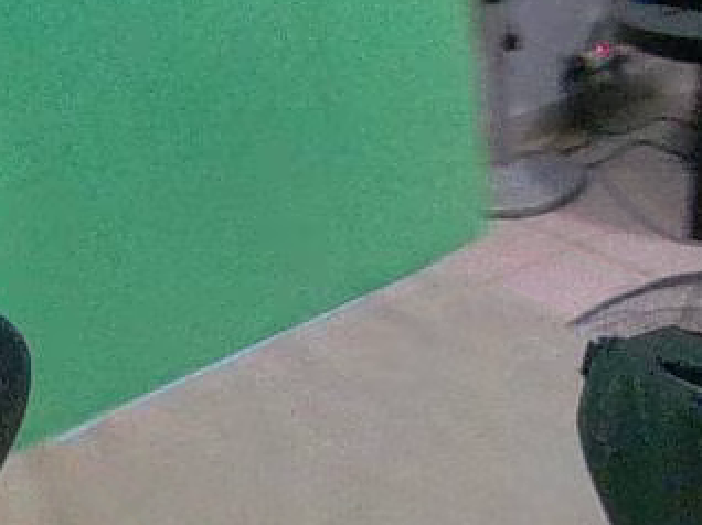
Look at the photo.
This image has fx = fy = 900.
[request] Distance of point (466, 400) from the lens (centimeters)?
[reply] 37.5 cm
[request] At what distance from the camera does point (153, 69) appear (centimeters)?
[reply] 34.6 cm
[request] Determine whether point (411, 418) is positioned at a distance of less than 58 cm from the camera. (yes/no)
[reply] Yes
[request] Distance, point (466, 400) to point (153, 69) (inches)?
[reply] 7.2 in
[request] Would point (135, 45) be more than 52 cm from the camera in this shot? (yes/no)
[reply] No
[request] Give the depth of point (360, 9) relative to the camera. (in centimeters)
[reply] 38.6 cm
